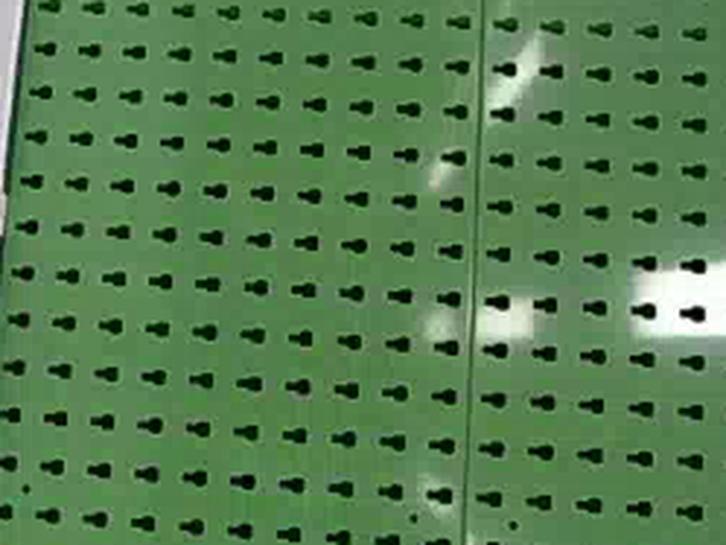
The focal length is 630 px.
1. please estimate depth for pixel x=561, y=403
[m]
0.598 metres
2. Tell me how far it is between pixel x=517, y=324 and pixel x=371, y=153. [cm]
20.8 centimetres
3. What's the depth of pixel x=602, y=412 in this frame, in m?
0.604 metres
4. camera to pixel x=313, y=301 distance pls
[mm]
581 millimetres
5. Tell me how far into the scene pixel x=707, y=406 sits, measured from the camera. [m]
0.614 metres
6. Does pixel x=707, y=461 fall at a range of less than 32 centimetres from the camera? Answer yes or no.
no
